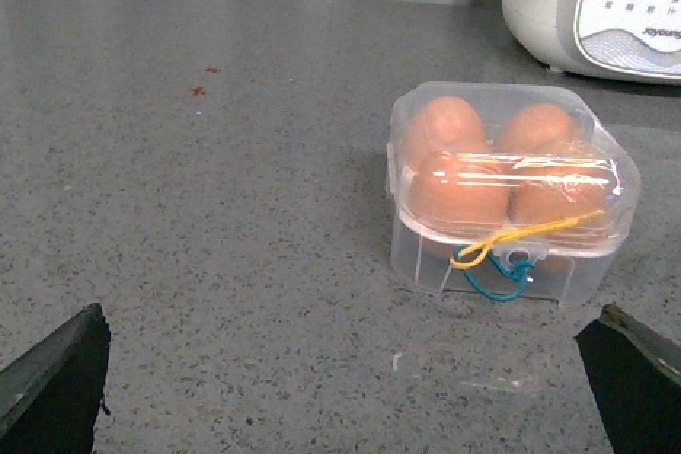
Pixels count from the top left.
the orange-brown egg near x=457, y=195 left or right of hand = right
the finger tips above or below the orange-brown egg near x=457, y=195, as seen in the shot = below
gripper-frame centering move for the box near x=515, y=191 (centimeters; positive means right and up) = (+8.1, -4.3)
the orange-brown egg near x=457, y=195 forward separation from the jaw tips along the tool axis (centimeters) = 12.6
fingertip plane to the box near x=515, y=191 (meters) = 0.126
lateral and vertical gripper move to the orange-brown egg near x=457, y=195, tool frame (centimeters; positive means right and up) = (+5.8, -4.4)
